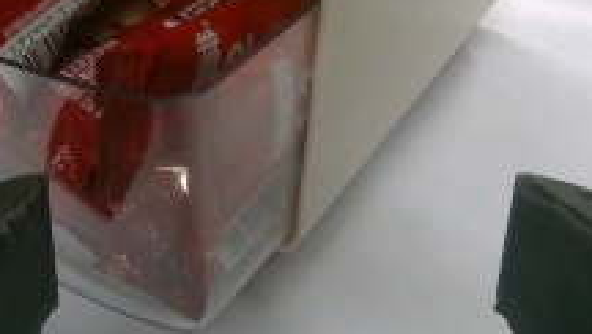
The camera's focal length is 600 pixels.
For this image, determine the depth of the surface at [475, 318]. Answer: 0.152 m.
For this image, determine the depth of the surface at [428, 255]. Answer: 0.164 m.
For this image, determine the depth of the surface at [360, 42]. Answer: 0.115 m.
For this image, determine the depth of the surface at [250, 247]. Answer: 0.120 m.
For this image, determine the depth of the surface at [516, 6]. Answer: 0.260 m.
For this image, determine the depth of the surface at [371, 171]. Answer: 0.185 m.
